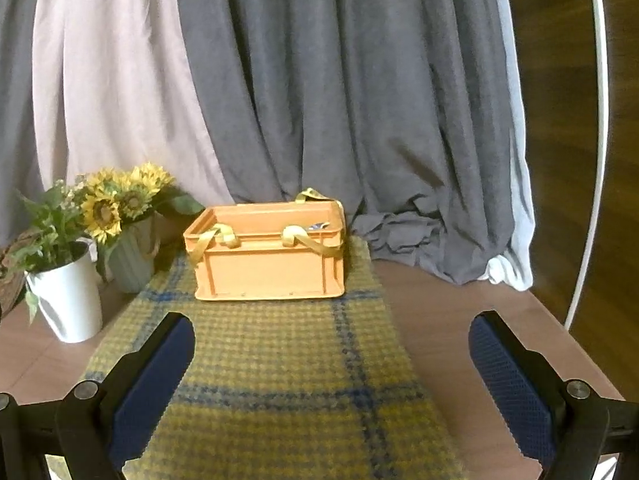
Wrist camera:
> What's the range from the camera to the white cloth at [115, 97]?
68.7 cm.
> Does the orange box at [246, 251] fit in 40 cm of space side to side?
Yep.
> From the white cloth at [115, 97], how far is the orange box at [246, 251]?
49.1 cm.
